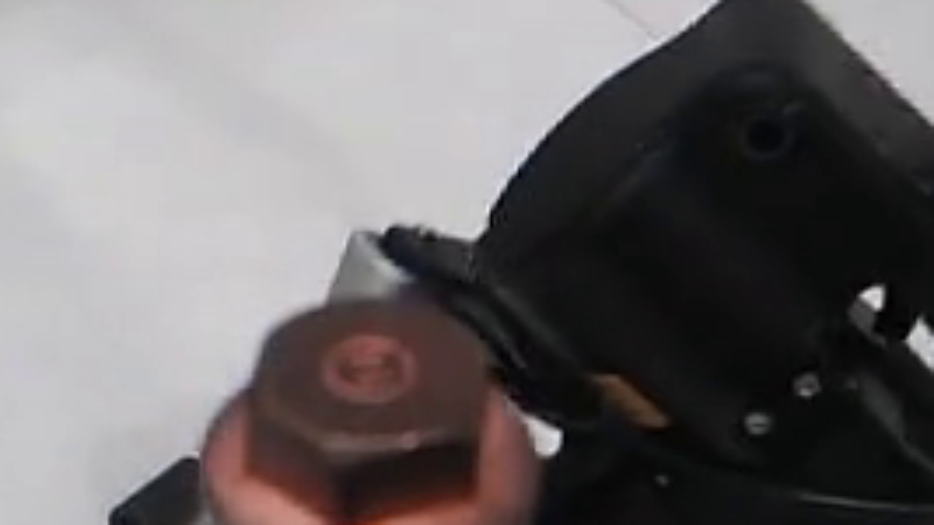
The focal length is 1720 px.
What's the depth of the rusty bolt at (365, 397) in this frame? I need it in mm. Answer in JSON.
Answer:
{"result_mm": 95}
Width of the rusty bolt at (365, 397) please. I need it in mm. Answer in JSON.
Answer:
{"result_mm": 13}
